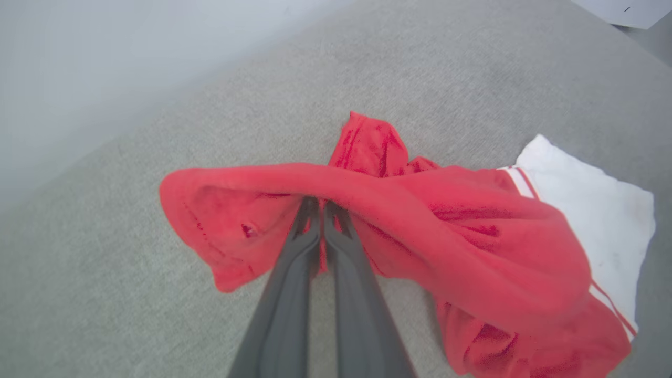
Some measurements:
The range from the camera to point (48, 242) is 0.205 metres.
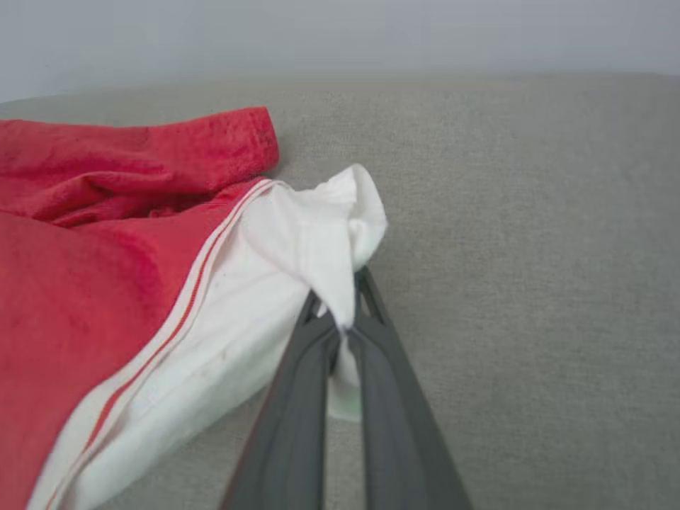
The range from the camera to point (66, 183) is 0.277 metres.
